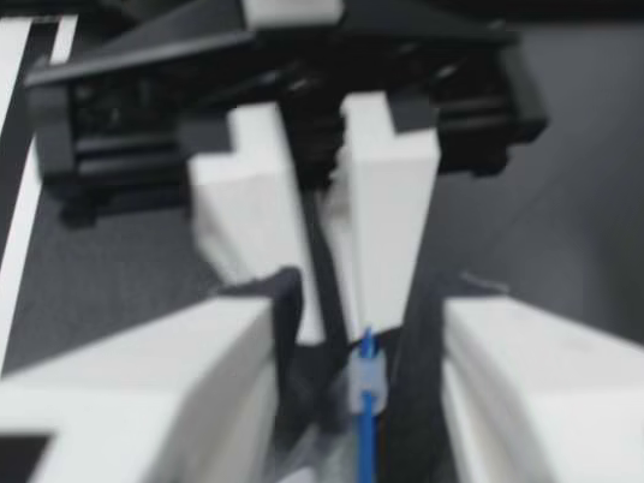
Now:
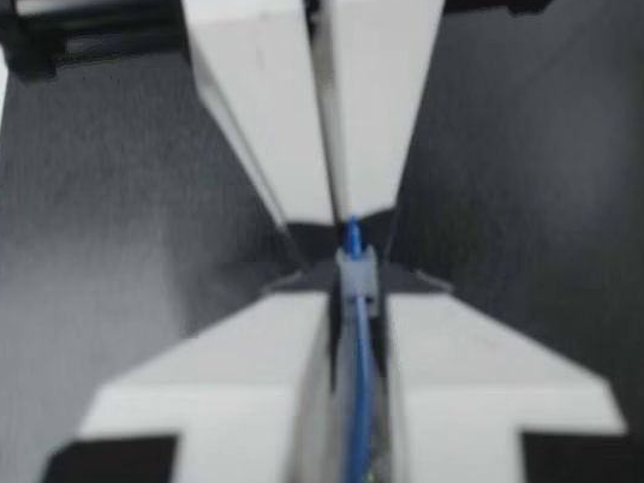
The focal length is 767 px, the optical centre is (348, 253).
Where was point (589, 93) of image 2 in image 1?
[549, 241]
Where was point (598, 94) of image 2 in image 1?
[558, 242]
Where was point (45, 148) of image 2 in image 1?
[62, 291]
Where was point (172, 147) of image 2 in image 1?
[177, 289]
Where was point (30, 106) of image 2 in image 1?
[51, 254]
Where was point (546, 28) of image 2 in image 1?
[508, 186]
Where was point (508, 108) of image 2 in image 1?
[478, 254]
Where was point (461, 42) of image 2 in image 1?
[435, 199]
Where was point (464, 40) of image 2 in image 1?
[437, 197]
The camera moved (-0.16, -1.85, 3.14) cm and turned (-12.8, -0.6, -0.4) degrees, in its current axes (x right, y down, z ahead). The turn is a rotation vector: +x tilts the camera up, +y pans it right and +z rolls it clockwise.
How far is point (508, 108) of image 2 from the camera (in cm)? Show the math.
Same point in image 1: (478, 254)
Lens distortion: small
Corrected for the turn = (478, 254) rotated by (12.8, 0.6, 0.4) degrees = (490, 81)
Shift in y = 81 - 108 = -27 px
Pixels from centre = 81 - 253 = -172 px
Depth = (focal length * move down - pixels from centre * move ahead) / shift = (767 * (-1.85) - (-172) * 3.14) / (-27) = (-1418.95 - (-540.08)) / (-27) = -878.87 / (-27) = 32.6 cm
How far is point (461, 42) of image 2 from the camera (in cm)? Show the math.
Same point in image 1: (435, 199)
Lens distortion: small
Corrected for the turn = (435, 199) rotated by (12.8, 0.6, 0.4) degrees = (448, 22)
Shift in y = 22 - 42 = -20 px
Pixels from centre = 22 - 253 = -231 px
Depth = (focal length * move down - pixels from centre * move ahead) / shift = (767 * (-1.85) - (-231) * 3.14) / (-20) = (-1418.95 - (-725.34)) / (-20) = -693.61 / (-20) = 34.7 cm
